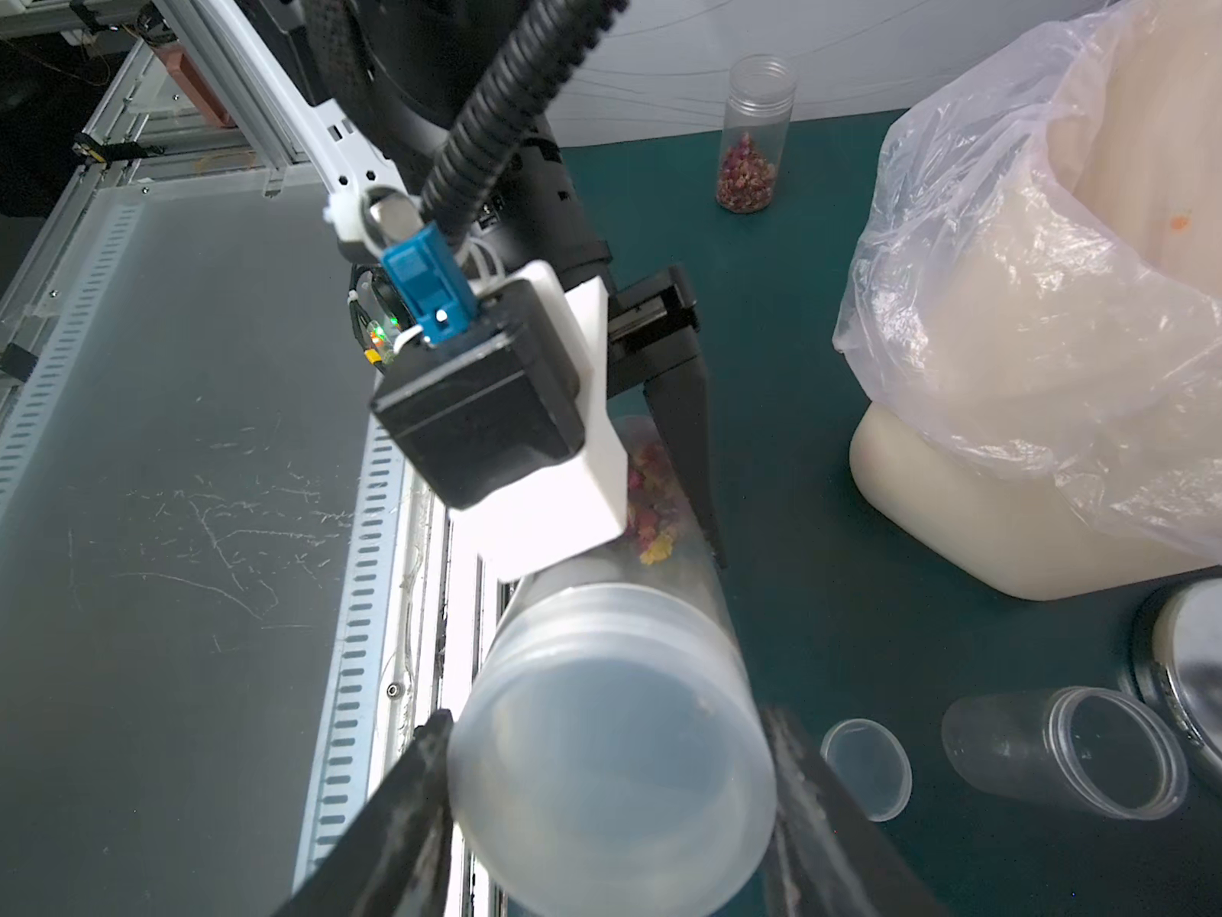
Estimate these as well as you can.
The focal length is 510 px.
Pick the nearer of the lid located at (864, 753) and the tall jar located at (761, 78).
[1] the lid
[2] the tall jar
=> [1] the lid
